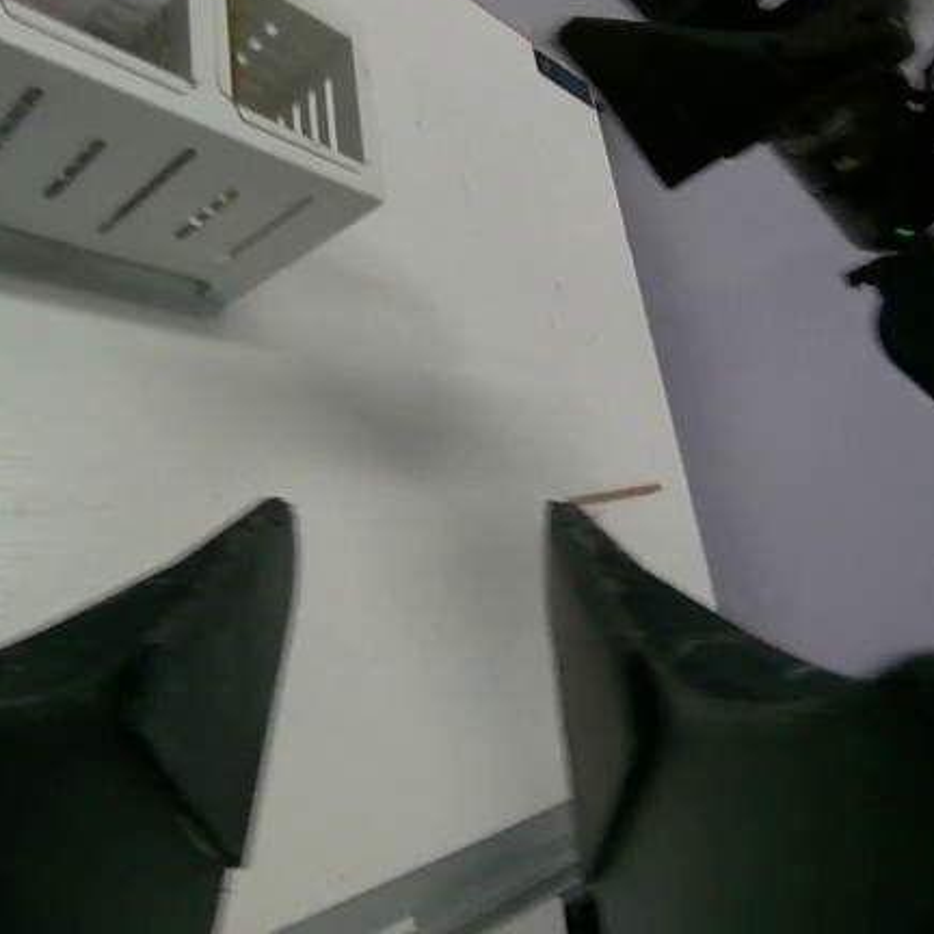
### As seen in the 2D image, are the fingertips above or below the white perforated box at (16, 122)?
below

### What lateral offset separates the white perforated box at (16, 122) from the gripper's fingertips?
left 15.9 cm

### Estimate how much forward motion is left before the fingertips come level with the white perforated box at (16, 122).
20.5 cm

